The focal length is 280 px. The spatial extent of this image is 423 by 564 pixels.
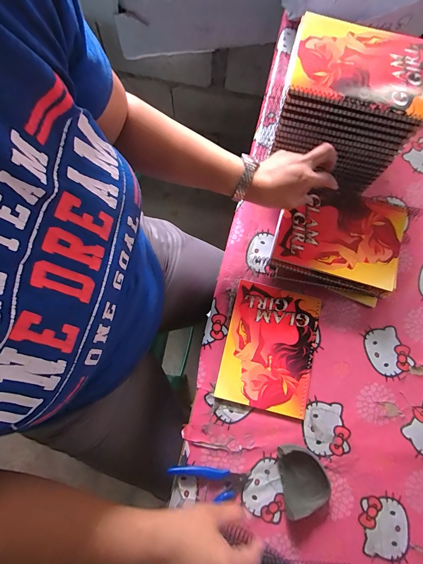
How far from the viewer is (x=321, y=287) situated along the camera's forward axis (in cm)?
48.7

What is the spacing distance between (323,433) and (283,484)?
0.10m

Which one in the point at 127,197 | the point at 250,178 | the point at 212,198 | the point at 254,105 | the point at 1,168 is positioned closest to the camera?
the point at 1,168

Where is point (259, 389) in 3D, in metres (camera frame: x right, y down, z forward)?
(0.076, 0.172, 0.444)

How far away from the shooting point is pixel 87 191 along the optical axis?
0.24m

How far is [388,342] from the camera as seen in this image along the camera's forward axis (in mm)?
475

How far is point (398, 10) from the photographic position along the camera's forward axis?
0.55 metres

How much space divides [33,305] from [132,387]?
303 millimetres

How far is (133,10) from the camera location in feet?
2.76

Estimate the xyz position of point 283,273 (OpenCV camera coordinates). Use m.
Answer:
(0.128, -0.015, 0.491)

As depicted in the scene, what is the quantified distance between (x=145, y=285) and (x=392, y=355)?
424mm

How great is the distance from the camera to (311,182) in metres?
0.40

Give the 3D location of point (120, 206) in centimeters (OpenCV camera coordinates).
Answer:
(-8.8, -7.3, 26.8)

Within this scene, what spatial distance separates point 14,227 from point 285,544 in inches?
20.63

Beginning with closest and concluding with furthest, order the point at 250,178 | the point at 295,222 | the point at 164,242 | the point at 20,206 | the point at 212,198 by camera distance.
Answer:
the point at 20,206, the point at 250,178, the point at 295,222, the point at 164,242, the point at 212,198

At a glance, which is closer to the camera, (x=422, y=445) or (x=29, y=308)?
(x=29, y=308)

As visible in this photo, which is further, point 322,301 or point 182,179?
point 322,301

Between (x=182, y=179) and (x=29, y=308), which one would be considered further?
(x=182, y=179)

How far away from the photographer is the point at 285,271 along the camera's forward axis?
1.609 feet

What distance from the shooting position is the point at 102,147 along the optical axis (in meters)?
0.26

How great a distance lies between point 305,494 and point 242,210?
46.8 centimetres

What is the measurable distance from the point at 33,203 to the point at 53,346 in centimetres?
11.2

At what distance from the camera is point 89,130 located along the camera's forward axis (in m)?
0.24
